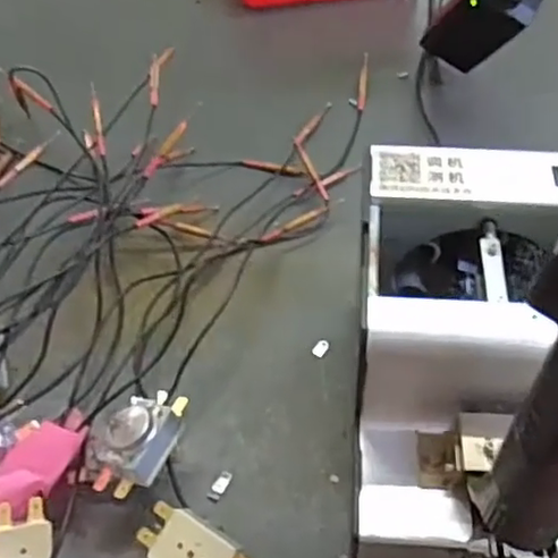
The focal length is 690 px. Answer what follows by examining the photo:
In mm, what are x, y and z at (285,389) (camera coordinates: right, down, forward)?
(4, 69, 439)

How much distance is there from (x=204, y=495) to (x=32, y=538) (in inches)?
3.54

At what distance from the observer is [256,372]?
0.45 metres

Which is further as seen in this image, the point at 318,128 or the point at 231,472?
the point at 318,128

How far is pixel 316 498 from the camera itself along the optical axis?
0.40m

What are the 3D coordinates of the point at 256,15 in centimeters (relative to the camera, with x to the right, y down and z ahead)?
(-2.3, -27.4, 70.1)

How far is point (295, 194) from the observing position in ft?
1.71

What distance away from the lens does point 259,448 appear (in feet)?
1.36

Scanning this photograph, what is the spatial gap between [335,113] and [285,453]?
30.0 cm

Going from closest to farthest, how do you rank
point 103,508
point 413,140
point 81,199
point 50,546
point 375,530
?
point 375,530 < point 50,546 < point 103,508 < point 81,199 < point 413,140

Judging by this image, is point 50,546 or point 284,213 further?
point 284,213

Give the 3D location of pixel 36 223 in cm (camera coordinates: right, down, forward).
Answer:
(-16.1, -3.7, 46.7)

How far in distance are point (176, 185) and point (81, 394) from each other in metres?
0.18

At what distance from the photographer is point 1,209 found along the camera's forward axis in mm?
540

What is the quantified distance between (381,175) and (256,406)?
0.565 ft

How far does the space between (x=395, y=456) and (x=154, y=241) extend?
267 mm

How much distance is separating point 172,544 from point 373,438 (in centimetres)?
11.6

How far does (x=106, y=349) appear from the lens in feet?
1.48

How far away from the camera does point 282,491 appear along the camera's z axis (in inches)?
15.74

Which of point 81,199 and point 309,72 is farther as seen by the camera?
point 309,72

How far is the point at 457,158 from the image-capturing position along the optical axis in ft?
1.13

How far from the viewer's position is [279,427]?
0.42m

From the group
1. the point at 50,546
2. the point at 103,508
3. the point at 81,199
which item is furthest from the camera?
the point at 81,199
